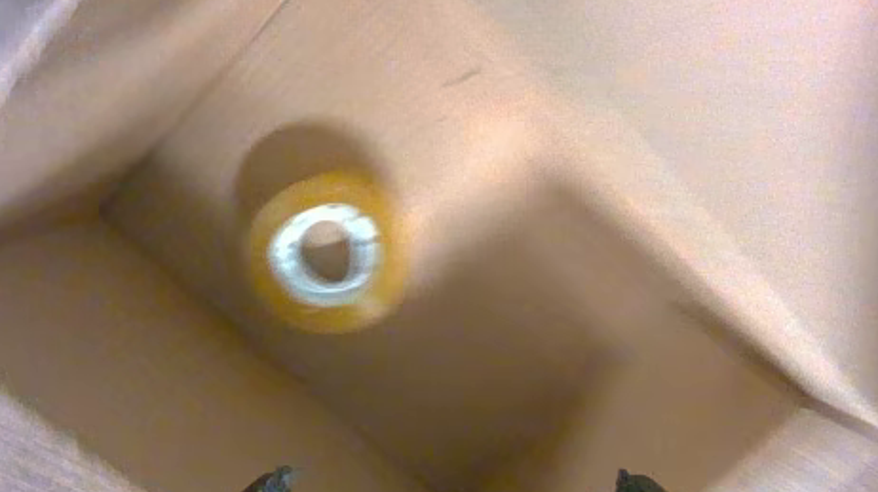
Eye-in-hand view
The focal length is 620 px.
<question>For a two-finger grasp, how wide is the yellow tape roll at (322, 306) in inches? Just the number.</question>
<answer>2.1</answer>
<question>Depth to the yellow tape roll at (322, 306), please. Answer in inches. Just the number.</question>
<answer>8.7</answer>
